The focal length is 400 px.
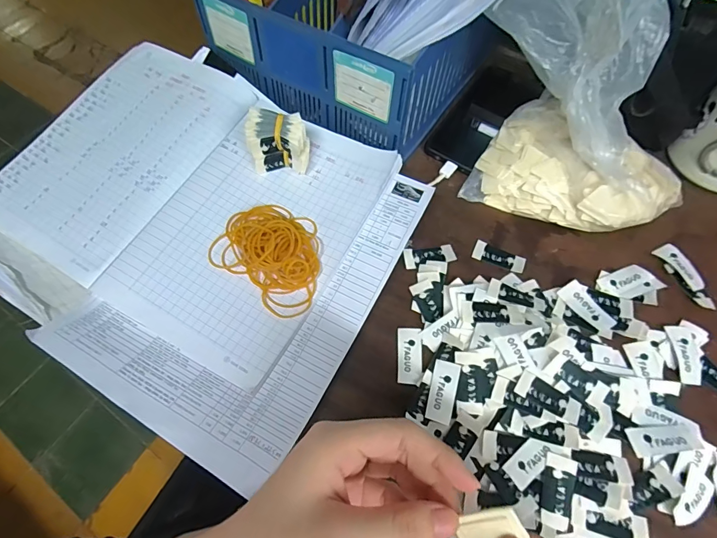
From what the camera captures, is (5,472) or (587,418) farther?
(5,472)

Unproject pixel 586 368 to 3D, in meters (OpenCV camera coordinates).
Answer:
(0.176, 0.077, 0.330)

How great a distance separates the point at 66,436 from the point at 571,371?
3.563 feet

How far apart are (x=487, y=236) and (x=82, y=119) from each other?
422 mm

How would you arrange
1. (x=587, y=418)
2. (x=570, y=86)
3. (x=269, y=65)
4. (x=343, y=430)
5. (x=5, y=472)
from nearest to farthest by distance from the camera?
(x=343, y=430) → (x=587, y=418) → (x=570, y=86) → (x=269, y=65) → (x=5, y=472)

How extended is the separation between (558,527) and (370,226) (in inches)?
10.32

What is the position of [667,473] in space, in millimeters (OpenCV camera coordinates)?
(215, 143, 301)

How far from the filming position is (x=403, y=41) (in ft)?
1.113

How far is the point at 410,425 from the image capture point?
0.683 ft

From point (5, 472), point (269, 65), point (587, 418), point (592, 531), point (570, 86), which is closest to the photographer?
point (592, 531)

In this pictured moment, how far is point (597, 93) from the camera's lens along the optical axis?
1.141 feet

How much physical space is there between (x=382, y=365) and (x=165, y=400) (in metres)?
0.167

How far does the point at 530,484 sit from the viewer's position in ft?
0.974

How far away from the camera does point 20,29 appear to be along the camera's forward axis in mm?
1433

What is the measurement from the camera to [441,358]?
336 millimetres

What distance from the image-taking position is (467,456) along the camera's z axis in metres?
0.306

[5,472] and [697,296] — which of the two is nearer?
[697,296]

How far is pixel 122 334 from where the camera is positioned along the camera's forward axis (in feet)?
1.014

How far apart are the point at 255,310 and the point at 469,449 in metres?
0.195

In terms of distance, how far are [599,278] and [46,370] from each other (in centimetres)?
117.4

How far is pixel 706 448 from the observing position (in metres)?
0.312

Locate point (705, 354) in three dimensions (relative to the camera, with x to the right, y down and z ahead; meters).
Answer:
(0.278, 0.069, 0.348)

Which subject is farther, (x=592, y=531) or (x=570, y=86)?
(x=570, y=86)
